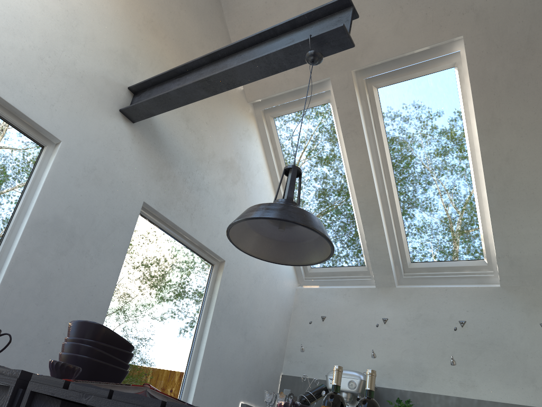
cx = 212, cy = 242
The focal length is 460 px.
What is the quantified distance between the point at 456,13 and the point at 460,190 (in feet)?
4.25

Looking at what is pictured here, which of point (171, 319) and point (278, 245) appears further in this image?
point (171, 319)

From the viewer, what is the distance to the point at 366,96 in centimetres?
375

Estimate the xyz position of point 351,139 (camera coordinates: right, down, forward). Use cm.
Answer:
(116, -87, 386)

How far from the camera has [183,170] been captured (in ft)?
11.6

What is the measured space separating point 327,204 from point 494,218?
139 centimetres

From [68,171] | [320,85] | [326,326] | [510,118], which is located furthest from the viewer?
[326,326]

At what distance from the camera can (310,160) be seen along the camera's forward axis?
433 cm

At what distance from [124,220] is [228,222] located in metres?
1.14

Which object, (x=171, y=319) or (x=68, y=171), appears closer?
(x=68, y=171)

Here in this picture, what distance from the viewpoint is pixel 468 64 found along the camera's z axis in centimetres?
321

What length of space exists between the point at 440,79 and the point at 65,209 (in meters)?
2.89

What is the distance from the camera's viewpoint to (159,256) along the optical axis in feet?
11.0

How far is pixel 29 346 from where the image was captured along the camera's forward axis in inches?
97.2

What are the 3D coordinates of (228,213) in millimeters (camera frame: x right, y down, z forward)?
(131, -248, 3937)

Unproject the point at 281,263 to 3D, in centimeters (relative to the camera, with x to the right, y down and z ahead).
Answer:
(29, 9, 202)

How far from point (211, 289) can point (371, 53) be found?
221 centimetres

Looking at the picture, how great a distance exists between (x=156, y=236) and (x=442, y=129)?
236cm

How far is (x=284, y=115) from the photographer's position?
4.31 metres

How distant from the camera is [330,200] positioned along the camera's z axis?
4.37m

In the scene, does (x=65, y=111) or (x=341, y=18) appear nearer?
(x=341, y=18)

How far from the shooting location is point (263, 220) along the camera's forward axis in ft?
6.31

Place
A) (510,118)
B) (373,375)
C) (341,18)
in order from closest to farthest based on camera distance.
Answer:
(373,375), (341,18), (510,118)
